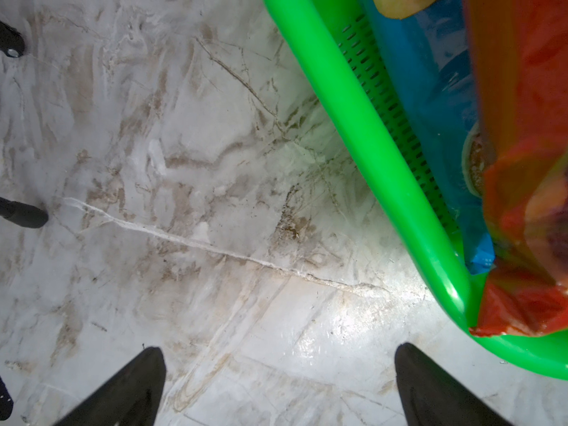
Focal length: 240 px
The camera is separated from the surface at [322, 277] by 19.6 centimetres.
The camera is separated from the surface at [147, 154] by 20.3 centimetres.
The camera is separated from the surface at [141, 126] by 20.2 centimetres.
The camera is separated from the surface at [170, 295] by 20.7 centimetres.
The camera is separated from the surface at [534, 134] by 7.5 centimetres.
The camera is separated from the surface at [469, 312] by 9.6 centimetres.
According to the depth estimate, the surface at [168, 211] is 20.4 centimetres from the camera.
